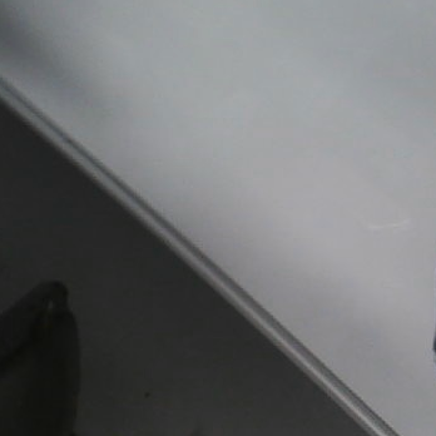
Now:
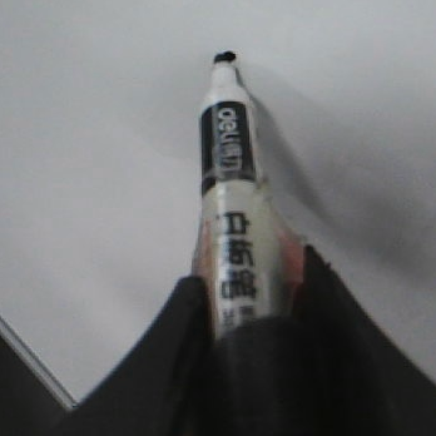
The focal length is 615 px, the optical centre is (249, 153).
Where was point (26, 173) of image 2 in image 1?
out of view
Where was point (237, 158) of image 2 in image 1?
out of view
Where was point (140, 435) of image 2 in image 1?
on the gripper
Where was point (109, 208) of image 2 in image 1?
out of view
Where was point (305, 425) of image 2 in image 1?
on the gripper
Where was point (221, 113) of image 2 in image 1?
out of view
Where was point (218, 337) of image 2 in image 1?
on the gripper
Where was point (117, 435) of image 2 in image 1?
on the gripper
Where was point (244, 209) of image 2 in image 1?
out of view
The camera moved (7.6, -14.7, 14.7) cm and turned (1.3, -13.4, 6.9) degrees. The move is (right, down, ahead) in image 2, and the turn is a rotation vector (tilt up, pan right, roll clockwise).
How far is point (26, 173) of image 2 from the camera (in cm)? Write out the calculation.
In image 1: out of view, so can't triangulate
Depth by eye ≈ 28.0 cm
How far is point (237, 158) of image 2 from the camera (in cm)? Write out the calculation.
In image 1: out of view, so can't triangulate
Depth by eye ≈ 14.3 cm
